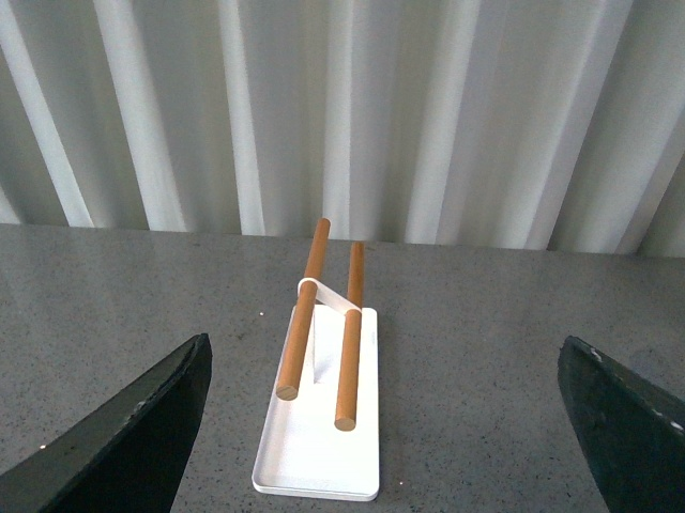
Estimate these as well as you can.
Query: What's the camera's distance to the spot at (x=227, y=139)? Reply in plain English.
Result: The spot at (x=227, y=139) sits about 65 cm away.
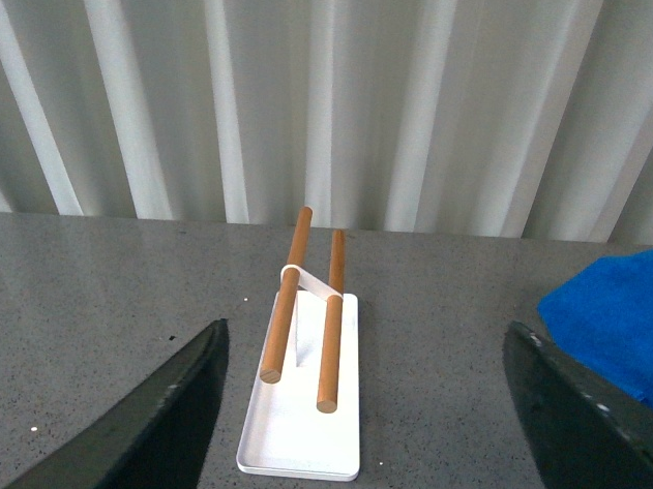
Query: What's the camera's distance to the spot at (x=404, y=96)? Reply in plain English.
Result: The spot at (x=404, y=96) sits about 61 cm away.
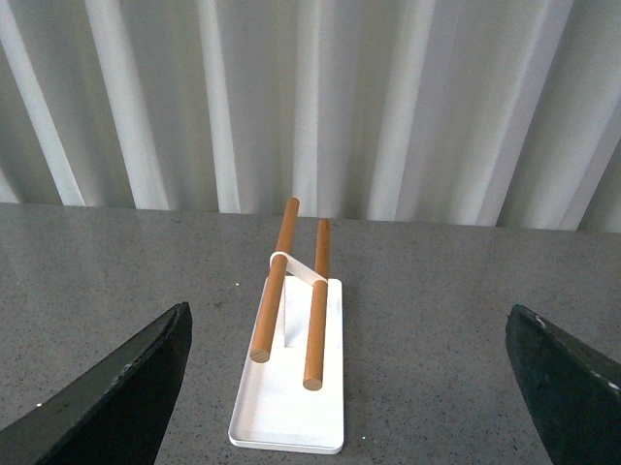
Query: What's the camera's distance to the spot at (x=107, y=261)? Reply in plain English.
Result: The spot at (x=107, y=261) sits about 58 cm away.
